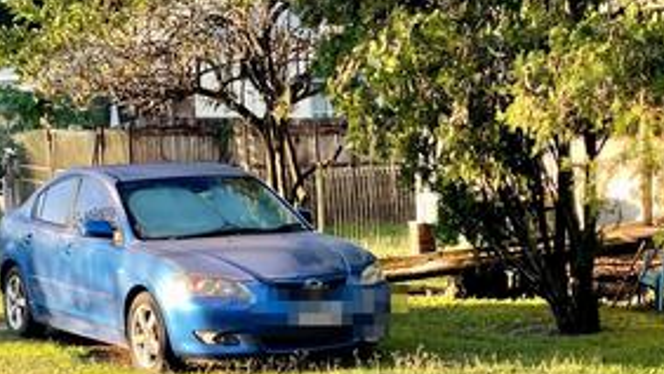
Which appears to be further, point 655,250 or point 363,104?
point 655,250

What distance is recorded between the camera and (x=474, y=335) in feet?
33.6

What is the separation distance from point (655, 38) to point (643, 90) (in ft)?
1.02

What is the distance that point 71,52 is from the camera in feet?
45.8

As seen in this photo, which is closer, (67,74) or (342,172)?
(67,74)

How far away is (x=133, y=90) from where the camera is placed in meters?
14.1

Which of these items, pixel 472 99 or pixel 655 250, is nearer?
pixel 472 99

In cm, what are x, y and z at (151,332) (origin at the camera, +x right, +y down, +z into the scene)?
(-122, 99, 877)

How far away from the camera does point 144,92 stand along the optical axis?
14269 millimetres

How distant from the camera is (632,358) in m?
8.99

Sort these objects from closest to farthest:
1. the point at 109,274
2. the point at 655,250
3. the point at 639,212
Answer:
the point at 109,274, the point at 655,250, the point at 639,212

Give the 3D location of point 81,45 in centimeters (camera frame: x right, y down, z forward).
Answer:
(-268, -151, 1380)

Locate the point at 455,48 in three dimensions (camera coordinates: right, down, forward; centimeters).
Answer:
(86, -97, 898)

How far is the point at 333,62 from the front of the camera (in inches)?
383

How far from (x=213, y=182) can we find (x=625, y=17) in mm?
3699

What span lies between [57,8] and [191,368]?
6.76m

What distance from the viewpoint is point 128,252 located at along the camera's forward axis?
904cm

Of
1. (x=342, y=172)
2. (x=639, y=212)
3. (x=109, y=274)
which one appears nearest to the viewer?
(x=109, y=274)

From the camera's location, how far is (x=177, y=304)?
844cm

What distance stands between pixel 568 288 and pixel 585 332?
0.38m

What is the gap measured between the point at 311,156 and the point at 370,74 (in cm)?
1094

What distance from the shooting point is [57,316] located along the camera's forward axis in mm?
10105

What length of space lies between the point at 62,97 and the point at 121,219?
19.5 ft
